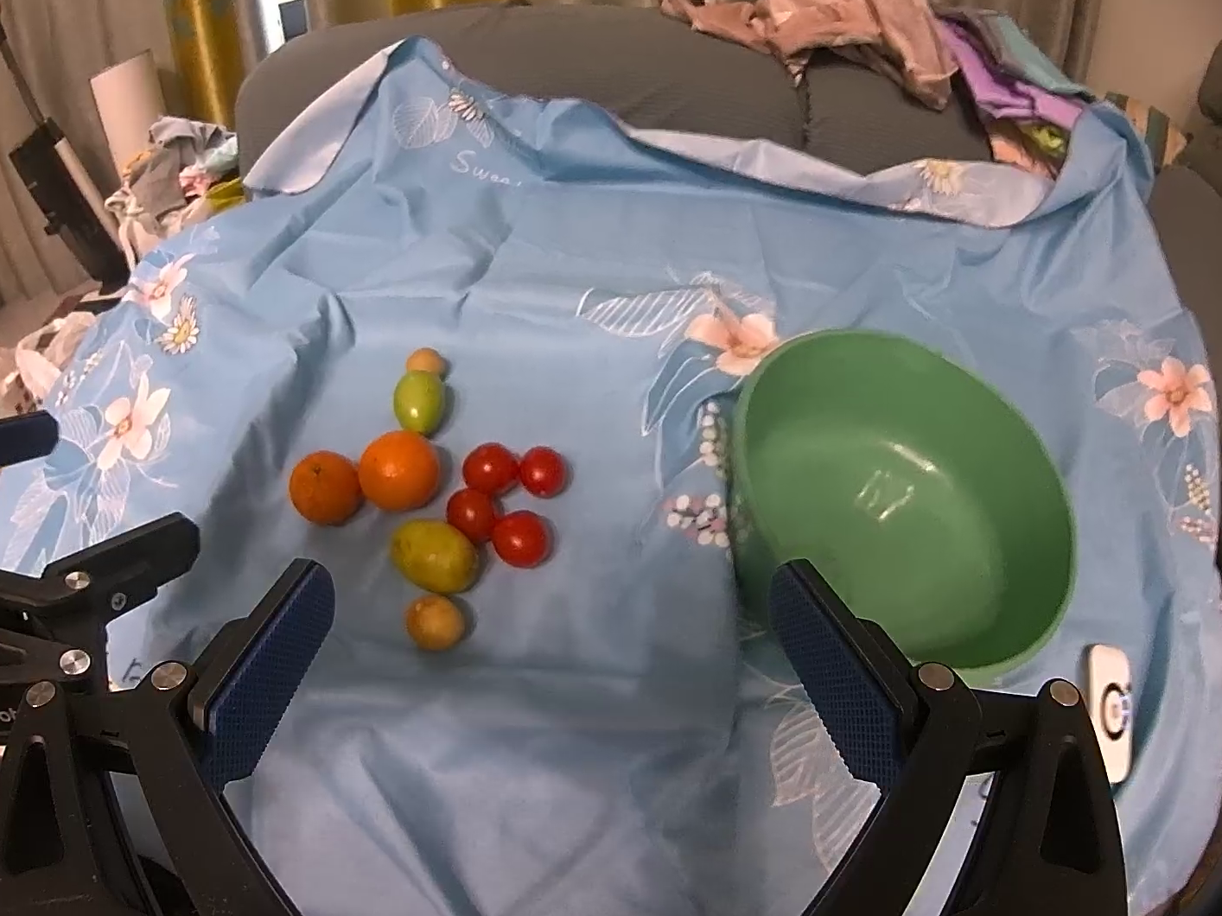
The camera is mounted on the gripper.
Depth-wise, the red tomato near (518,537) or the blue cloth near (614,763): which comes first? the blue cloth
Tell me the width of the red tomato near (518,537) in the real world. Roughly is fine. 3cm
From where this photo was taken, how far away is the green bowl? Roughly is fine. 29cm
From the camera, how far is the small orange fruit near (327,494)? Roughly is fine. 27cm
Q: distance between the blue cloth near (614,763) and the small orange fruit near (327,494)? Roughly is fine. 20cm
